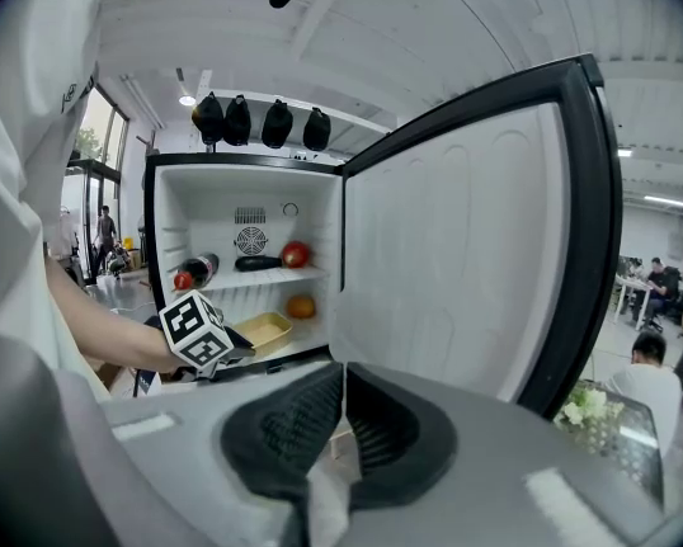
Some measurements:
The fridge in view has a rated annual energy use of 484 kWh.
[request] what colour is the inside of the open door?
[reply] The inside of the open door is white.
[request] How far do you reckon the surface at (408, 292) is from the container at (260, 330)?
[reply] roughly 43.3 cm
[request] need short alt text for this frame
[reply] A wrist-camera view of a person's arm reaching toward an open fridge with a few food items inside.
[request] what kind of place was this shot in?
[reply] It was shot indoors in a bright, open workspace with a white ceiling and people in the background.
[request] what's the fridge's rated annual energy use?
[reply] The fridge is rated at 484 kWh per year.
